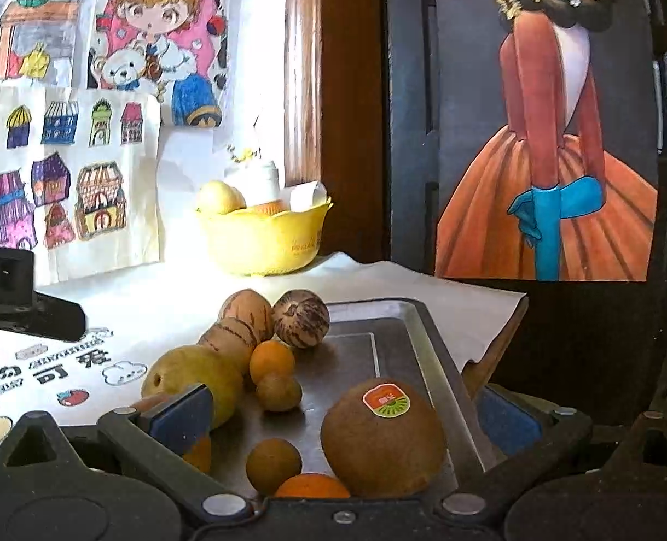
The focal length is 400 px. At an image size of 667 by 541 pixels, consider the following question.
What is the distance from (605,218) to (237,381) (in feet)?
3.060

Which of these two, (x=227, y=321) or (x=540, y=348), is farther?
(x=540, y=348)

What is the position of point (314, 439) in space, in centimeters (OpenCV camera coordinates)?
(-1.1, 9.7, 22.1)

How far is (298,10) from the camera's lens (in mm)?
614

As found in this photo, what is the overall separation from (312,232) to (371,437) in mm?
438

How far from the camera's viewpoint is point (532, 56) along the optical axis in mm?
743

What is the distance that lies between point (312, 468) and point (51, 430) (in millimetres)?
155

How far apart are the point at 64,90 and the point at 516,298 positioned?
2.125 feet

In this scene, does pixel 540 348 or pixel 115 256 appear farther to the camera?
pixel 540 348

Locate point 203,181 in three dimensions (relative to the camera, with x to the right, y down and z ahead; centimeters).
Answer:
(-21.6, -14.9, 64.7)

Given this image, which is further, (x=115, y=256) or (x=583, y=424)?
(x=115, y=256)

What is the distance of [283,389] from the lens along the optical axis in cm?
25.0

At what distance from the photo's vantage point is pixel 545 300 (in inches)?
34.63

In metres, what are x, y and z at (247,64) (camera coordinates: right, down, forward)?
(-0.157, -0.375, 0.665)

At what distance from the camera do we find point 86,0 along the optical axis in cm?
40.2

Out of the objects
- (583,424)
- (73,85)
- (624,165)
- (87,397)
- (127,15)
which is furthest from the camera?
(624,165)

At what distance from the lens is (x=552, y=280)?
864 millimetres

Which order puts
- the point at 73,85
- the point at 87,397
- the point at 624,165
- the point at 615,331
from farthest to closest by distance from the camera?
the point at 615,331
the point at 624,165
the point at 73,85
the point at 87,397

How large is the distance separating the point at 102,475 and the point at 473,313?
42.4 centimetres

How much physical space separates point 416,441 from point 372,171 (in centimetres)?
70.8

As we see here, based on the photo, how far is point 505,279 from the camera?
0.876 m

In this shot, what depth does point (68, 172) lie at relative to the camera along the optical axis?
0.452 m

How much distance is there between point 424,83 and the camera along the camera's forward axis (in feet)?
2.576
